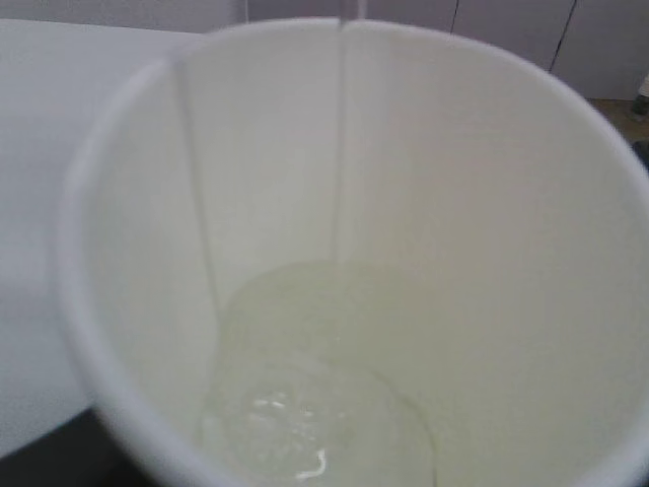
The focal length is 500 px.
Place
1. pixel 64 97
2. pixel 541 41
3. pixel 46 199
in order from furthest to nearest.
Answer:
pixel 541 41, pixel 64 97, pixel 46 199

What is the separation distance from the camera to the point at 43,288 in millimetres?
246

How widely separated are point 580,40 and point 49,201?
1763mm

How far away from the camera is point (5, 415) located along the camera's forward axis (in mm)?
197

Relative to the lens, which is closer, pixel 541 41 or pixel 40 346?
pixel 40 346

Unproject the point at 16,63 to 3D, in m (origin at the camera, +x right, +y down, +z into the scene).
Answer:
(-0.259, -0.138, 0.423)

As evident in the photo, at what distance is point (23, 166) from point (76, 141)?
39 mm

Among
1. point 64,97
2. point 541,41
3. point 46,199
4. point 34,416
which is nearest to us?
point 34,416

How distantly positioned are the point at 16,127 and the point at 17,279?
15.4 centimetres

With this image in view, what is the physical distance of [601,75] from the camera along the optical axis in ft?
5.680

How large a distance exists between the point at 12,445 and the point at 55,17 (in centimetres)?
53.4

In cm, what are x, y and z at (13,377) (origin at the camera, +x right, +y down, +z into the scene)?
(-12.9, 6.3, 20.9)

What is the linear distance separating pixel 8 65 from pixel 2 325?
11.30 inches

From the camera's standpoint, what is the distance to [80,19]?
577 mm

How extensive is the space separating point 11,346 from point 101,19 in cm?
47.8

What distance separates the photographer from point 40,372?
0.696 feet

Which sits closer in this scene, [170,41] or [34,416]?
[34,416]

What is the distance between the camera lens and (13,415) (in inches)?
7.76

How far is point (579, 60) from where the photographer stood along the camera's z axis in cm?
168.2

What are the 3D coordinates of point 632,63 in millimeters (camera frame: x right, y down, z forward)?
(1039, -553, 1699)

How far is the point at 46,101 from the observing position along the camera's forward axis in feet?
1.249

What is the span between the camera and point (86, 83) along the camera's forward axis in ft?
1.328
